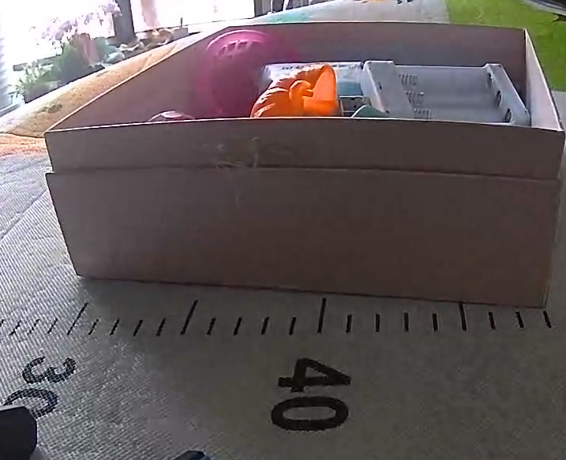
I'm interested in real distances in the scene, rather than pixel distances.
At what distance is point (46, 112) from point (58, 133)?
29.3cm

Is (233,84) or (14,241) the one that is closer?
(14,241)

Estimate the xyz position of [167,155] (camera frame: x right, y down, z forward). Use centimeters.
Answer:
(-4.3, -2.8, 21.2)

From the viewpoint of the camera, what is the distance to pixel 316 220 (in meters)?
0.206

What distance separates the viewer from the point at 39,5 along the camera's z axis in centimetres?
263.7

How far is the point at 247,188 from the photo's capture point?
20.8cm

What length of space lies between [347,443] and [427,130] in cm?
9.8

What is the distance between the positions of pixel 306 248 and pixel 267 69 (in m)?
0.164

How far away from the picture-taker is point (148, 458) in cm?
16.3

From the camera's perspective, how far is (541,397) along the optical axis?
16.1 centimetres

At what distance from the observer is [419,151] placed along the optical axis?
0.602 ft

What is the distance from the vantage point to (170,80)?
316 millimetres

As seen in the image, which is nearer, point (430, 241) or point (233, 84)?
point (430, 241)

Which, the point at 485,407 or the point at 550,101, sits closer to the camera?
the point at 485,407

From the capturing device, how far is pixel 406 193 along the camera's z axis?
191 millimetres

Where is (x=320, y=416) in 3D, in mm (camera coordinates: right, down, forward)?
(10, 55, 170)

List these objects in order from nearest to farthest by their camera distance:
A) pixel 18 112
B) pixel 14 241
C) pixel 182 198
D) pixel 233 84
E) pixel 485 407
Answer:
pixel 485 407, pixel 182 198, pixel 14 241, pixel 233 84, pixel 18 112

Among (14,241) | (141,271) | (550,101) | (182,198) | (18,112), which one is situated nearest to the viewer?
(550,101)

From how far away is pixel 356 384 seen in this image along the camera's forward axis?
0.179 m

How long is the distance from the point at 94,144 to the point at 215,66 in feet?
0.461

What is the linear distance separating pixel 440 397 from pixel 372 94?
15.9 cm

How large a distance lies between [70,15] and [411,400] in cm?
268.1

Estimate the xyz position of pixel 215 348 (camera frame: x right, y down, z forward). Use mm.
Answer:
(-24, 41, 203)
